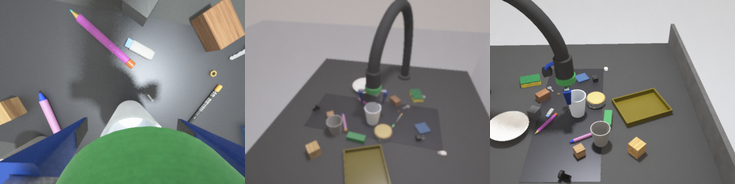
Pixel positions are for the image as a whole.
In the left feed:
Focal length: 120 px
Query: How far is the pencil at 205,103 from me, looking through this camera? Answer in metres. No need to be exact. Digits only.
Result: 0.23
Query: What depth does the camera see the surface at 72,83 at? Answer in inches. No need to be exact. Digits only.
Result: 9
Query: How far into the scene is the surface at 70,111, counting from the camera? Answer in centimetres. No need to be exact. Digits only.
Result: 24
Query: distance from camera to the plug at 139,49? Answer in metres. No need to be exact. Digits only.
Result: 0.20
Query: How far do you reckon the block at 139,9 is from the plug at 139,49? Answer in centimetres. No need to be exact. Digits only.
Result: 5
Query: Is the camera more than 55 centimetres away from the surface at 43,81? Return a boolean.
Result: false
